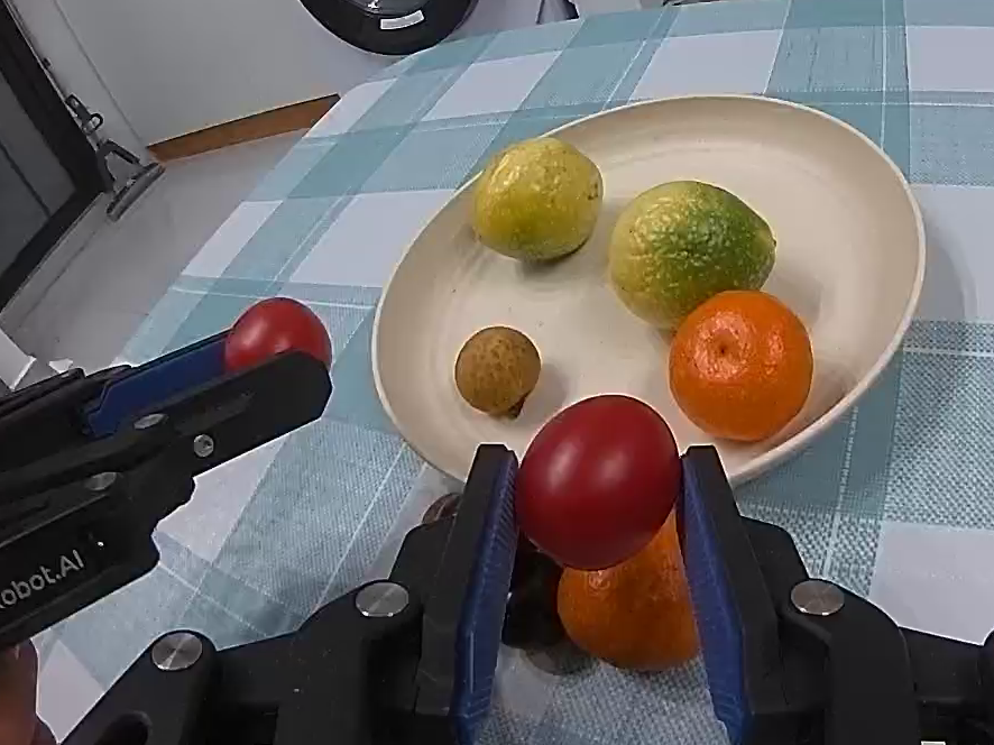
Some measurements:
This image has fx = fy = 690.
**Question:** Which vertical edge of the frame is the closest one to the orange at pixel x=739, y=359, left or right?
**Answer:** right

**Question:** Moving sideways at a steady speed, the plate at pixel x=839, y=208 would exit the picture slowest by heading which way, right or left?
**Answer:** left

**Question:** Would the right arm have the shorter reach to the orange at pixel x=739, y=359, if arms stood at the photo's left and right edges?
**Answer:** yes

